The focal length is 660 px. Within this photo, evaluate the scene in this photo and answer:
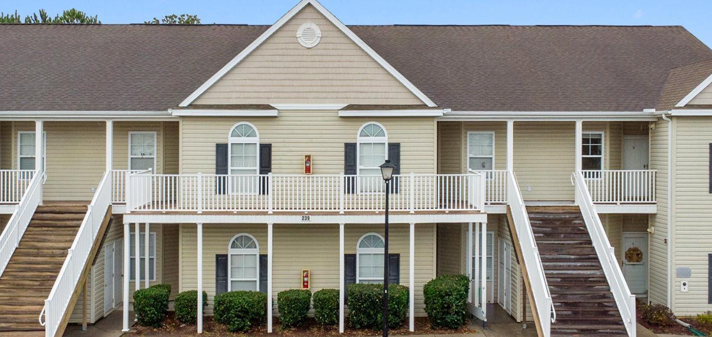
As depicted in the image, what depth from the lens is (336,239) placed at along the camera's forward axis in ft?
57.0

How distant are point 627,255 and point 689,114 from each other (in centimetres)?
445

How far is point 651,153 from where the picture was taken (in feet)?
62.5

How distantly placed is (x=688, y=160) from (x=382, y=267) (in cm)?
833

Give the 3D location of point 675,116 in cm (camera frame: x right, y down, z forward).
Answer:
(814, -131, 1780)

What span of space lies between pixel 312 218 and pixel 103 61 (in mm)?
9047

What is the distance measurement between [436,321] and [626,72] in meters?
10.00

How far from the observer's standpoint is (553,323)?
579 inches

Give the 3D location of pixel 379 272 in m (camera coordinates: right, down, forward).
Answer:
(0.60, 2.75, 17.45)

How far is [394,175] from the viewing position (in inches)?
683

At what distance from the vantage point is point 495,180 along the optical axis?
18.1 meters

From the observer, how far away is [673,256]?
17.8 metres

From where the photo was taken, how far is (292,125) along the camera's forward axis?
17278mm

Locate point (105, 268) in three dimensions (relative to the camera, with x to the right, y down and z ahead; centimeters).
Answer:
(-685, 274, 1752)

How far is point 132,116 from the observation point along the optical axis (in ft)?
57.4

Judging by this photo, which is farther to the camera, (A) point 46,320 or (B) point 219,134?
(B) point 219,134

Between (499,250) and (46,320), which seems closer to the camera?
(46,320)

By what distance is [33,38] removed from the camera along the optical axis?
2125 cm

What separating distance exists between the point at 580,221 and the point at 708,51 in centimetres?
865

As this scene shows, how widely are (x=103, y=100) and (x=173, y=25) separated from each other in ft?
18.1

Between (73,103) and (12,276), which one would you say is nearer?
(12,276)

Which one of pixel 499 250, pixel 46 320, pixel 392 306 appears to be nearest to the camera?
pixel 46 320

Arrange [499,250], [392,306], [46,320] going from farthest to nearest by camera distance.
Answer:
1. [499,250]
2. [392,306]
3. [46,320]
